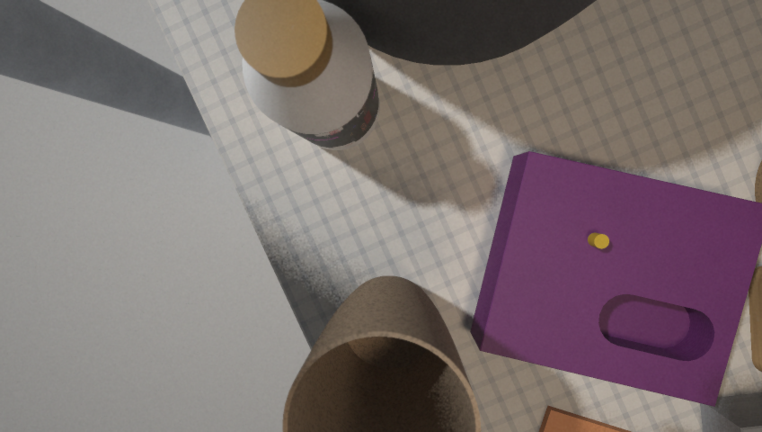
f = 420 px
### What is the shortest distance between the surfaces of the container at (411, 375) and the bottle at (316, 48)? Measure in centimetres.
7.6 centimetres

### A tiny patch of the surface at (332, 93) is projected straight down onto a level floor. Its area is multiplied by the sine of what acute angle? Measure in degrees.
29°

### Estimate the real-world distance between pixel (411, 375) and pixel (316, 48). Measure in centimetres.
18.8 centimetres

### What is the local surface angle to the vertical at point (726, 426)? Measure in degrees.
0°

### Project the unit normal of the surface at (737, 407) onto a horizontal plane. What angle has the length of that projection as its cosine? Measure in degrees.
0°

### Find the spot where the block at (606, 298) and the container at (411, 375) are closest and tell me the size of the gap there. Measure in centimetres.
1.9 centimetres

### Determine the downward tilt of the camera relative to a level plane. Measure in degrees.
86°

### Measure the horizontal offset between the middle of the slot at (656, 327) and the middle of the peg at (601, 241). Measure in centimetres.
5.8 centimetres

